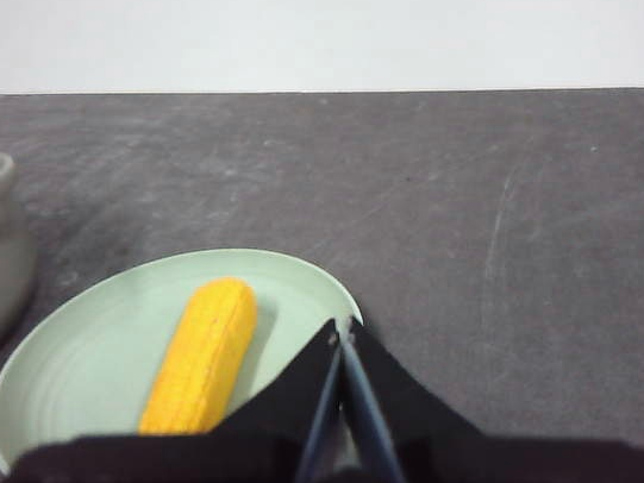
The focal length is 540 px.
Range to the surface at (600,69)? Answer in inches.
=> 27.8 inches.
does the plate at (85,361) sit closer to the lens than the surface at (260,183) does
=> Yes.
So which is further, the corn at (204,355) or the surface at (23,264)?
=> The surface at (23,264).
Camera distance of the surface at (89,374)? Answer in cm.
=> 32.8 centimetres.
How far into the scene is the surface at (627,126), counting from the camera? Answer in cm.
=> 59.5 centimetres.
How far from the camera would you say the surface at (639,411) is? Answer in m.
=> 0.277 metres.
